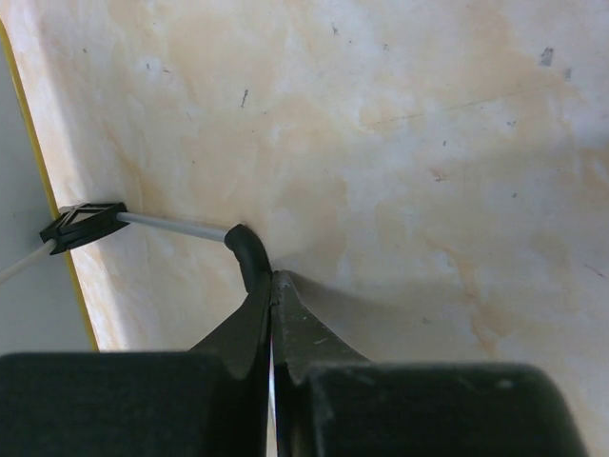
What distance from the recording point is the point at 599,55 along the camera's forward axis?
76 mm

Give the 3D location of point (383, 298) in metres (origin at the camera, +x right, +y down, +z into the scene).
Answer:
(0.023, 0.021, 0.126)

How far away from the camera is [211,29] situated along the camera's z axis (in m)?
0.13

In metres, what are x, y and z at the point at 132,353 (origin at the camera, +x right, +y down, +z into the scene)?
(-0.014, 0.011, 0.033)

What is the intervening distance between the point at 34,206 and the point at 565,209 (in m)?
0.20

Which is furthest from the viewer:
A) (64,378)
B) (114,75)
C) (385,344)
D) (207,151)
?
(114,75)

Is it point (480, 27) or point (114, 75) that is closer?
point (480, 27)

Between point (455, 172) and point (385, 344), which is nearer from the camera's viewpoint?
point (455, 172)

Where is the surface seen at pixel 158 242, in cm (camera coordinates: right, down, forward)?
(-7.5, 0.7, 20.6)

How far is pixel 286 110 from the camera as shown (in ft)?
0.41

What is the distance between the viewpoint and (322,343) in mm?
84

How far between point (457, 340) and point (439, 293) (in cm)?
1.4

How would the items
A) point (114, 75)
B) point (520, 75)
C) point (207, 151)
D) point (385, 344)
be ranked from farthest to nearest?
point (114, 75)
point (207, 151)
point (385, 344)
point (520, 75)

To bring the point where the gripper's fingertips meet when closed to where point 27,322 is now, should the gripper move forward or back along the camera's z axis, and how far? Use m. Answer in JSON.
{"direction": "forward", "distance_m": 0.026}

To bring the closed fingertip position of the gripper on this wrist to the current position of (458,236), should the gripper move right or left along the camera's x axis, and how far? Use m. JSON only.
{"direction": "right", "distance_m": 0.049}

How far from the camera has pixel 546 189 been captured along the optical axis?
0.09 meters

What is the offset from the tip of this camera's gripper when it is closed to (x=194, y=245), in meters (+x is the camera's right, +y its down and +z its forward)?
(-0.039, -0.012, 0.036)

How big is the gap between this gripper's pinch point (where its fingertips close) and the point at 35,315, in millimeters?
119

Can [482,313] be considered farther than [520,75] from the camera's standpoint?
Yes

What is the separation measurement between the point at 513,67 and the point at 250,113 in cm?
7.8

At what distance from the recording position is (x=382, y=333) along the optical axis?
130 mm

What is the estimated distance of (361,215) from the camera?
121mm

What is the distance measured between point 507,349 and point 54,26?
245mm

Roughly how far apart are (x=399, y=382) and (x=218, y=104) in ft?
0.42

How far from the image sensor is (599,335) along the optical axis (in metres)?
0.09

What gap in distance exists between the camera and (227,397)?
3.9cm

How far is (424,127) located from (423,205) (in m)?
0.02
